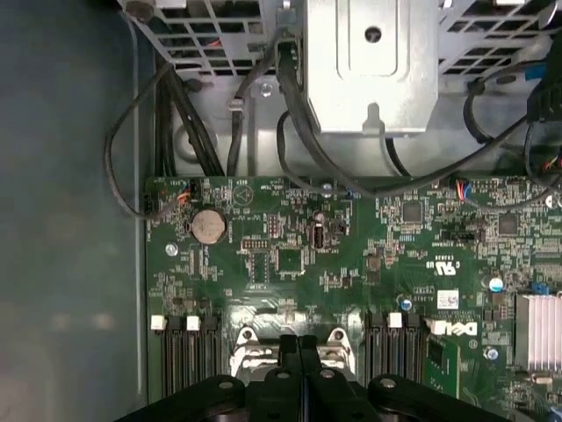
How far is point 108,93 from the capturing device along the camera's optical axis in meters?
0.17

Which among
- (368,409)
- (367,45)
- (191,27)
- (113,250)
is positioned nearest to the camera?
(368,409)

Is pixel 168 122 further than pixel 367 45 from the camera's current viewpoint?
Yes

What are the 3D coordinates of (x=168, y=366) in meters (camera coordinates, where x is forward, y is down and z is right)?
(0.213, 0.093, -0.068)

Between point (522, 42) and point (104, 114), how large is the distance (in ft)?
0.69

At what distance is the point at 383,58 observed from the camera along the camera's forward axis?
127 millimetres

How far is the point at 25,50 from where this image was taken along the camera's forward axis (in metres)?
0.12

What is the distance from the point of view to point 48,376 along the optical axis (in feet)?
0.42

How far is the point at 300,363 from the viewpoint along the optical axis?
12.7 centimetres

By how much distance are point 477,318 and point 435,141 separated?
113mm

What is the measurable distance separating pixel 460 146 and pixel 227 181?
149 millimetres

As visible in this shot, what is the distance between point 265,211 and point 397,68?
111mm

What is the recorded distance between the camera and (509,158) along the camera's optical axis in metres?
0.22

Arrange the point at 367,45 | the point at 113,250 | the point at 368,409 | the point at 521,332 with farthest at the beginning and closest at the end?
the point at 521,332 > the point at 113,250 > the point at 367,45 > the point at 368,409

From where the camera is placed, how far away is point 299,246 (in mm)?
211

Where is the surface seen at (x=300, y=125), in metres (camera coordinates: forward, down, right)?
(0.141, -0.036, 0.009)

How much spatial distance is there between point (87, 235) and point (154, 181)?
6.5 cm

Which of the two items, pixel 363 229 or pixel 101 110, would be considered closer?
pixel 101 110

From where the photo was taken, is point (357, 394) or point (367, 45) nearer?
point (357, 394)

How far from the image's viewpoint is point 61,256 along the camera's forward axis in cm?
13.5

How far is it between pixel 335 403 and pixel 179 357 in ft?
0.48

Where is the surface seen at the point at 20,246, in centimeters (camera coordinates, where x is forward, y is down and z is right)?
(11.2, 1.0, -8.4)

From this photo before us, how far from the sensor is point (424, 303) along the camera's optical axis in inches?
8.28
